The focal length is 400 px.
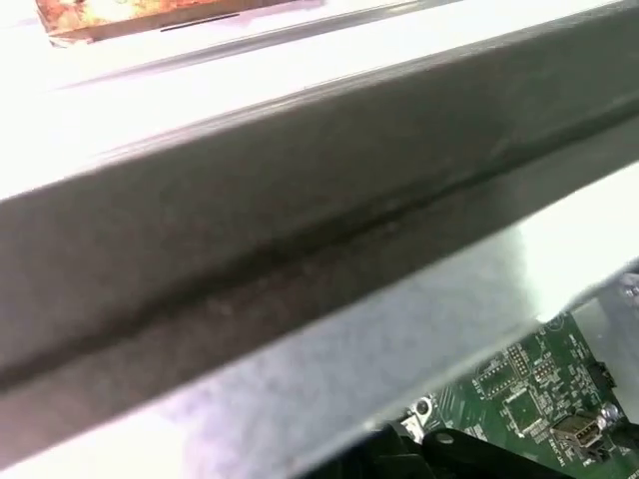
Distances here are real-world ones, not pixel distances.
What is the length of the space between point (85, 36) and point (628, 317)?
1.095 feet

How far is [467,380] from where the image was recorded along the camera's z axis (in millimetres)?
182

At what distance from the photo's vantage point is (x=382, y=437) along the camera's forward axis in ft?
0.337

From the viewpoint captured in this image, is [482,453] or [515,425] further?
[515,425]

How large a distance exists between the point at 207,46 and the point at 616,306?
0.904 feet

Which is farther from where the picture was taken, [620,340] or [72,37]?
[620,340]

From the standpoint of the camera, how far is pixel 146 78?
8.05 inches

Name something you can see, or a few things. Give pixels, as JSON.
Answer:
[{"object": "dark case wall", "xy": [300, 230]}]

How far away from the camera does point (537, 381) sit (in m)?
0.190

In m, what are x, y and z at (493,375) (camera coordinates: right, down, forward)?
(0.083, 0.062, 0.186)

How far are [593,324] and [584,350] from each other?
3.1 cm

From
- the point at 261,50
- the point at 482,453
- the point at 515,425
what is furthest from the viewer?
the point at 261,50

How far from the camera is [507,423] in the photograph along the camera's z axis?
18.2cm

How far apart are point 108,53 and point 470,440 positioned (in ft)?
0.767

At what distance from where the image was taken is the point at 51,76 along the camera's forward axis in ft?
0.635

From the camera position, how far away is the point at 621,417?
0.642 feet

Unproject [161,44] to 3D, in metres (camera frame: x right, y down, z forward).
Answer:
(-0.084, -0.107, 0.209)

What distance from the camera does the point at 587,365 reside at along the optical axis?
198mm
